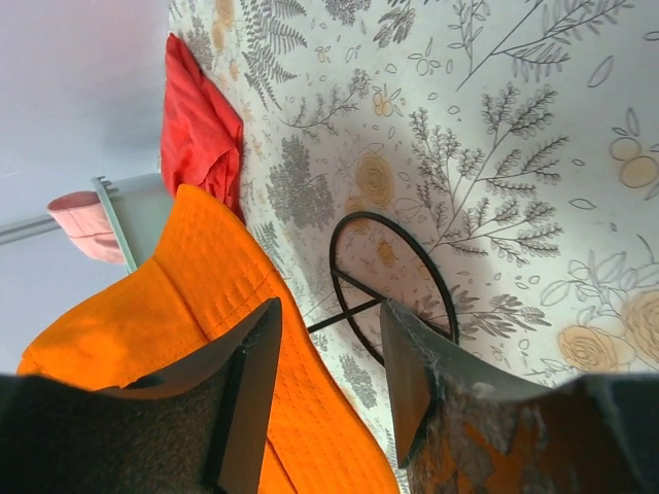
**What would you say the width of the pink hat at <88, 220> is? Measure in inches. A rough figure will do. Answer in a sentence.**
I'd say 2 inches.

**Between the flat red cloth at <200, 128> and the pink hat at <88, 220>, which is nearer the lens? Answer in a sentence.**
Pretty sure it's the flat red cloth.

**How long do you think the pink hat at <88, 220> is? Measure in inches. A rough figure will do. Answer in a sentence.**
It's about 4 inches long.

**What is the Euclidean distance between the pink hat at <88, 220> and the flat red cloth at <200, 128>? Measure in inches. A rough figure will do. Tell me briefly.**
Estimated: 9 inches.

